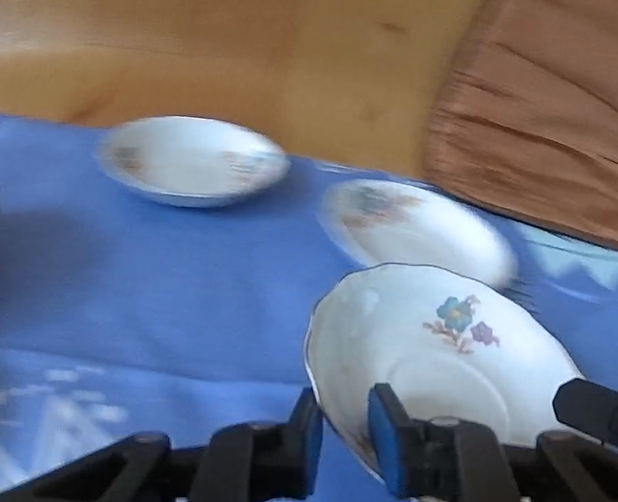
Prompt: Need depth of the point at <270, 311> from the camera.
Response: 0.244 meters.

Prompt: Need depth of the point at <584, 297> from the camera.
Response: 0.314 meters.

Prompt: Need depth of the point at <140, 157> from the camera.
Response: 0.328 meters.

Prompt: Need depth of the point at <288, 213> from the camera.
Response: 0.319 meters.

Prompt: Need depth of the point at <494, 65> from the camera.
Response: 0.400 meters.

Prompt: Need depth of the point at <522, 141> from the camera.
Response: 0.436 meters.

